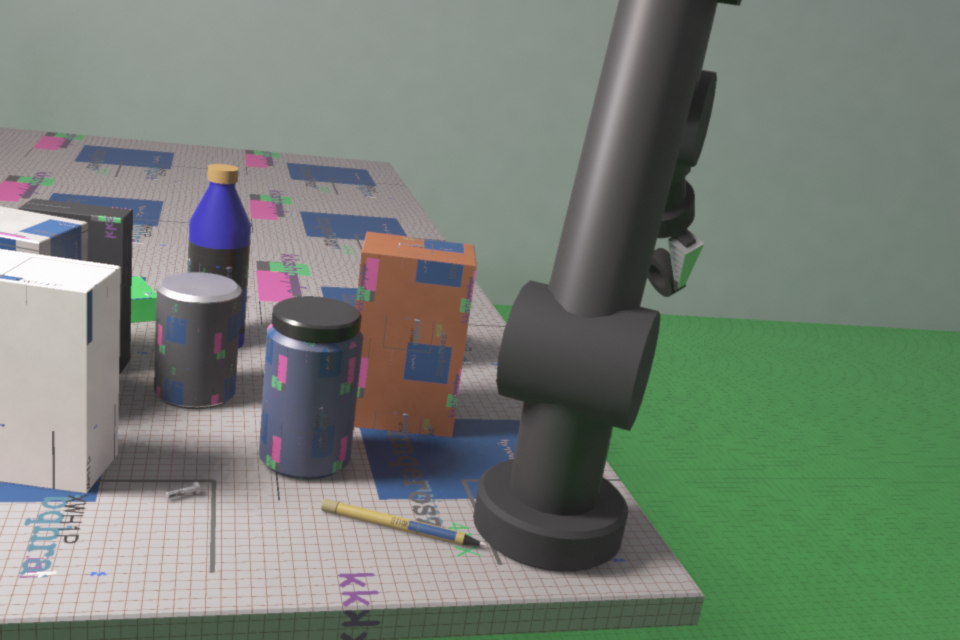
depth of the pen at (x=398, y=523): 73.6cm
nearer of the spot at (x=413, y=413) and the spot at (x=152, y=257): the spot at (x=413, y=413)
closest to lens, the can at (x=196, y=340) or the spot at (x=778, y=559): the can at (x=196, y=340)
